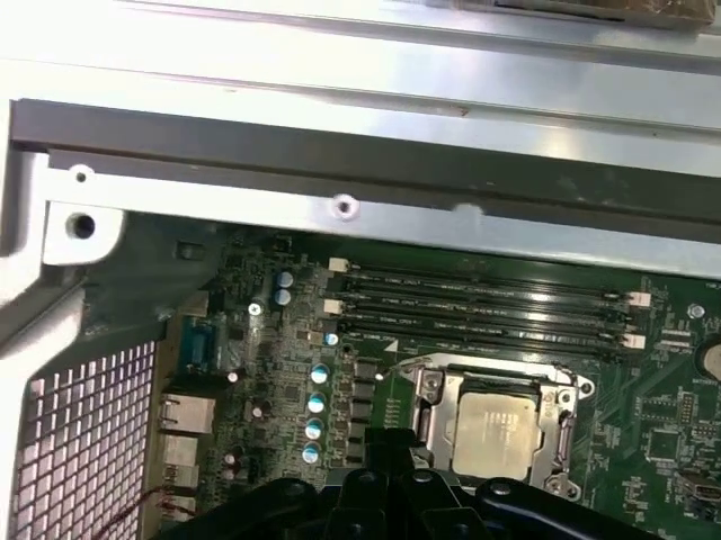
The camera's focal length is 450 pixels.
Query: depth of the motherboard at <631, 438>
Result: Around 0.236 metres.
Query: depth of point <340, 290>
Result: Around 0.219 metres.
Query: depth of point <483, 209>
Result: Around 0.084 metres.
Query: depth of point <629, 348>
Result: Around 0.219 metres.
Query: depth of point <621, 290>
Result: Around 0.227 metres.
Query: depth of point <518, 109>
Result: Around 0.261 metres.
